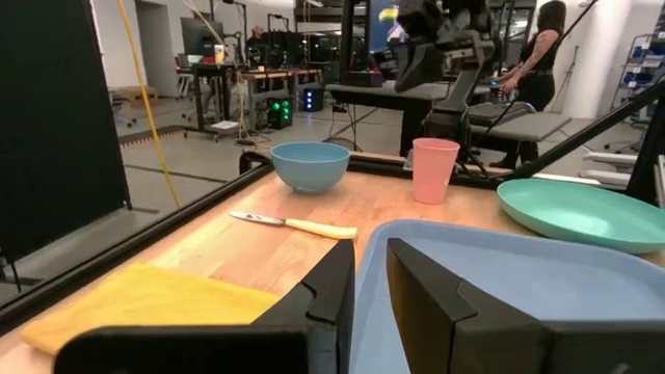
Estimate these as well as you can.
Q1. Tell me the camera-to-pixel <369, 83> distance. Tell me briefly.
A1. Somewhere near 4.3 ft.

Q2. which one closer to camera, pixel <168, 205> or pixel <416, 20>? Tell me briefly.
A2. Going with pixel <416, 20>.

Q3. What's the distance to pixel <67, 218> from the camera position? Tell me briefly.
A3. Looks like 6.8 ft.

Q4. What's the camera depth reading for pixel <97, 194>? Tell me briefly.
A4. It's about 7.5 ft away.

